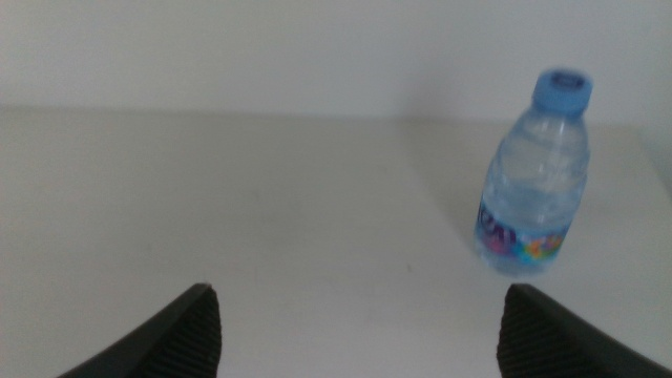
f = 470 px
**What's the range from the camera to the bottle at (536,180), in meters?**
Somewhere near 0.303 meters.

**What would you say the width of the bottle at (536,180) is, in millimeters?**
Around 59 millimeters, I'd say.

